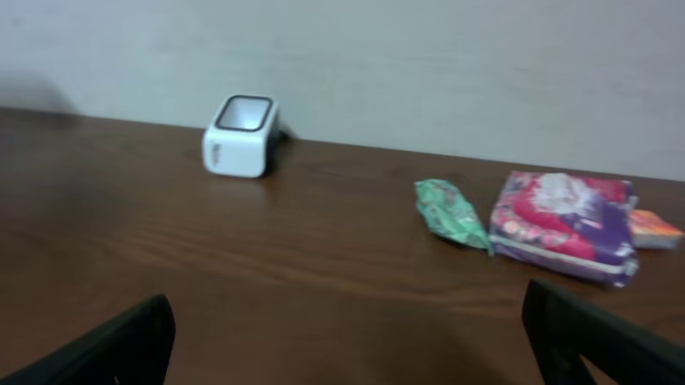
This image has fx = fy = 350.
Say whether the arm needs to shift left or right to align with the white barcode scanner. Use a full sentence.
Horizontally, the white barcode scanner is offset from the gripper to the left.
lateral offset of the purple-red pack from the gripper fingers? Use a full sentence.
With respect to the gripper tips, the lateral displacement of the purple-red pack is 217 mm right.
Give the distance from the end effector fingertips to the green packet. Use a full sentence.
Measured at the fingertips, my distance to the green packet is 317 mm.
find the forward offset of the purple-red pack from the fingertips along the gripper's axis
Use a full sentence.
The purple-red pack lies ahead of the gripper tips, along the gripper axis, by 224 mm.
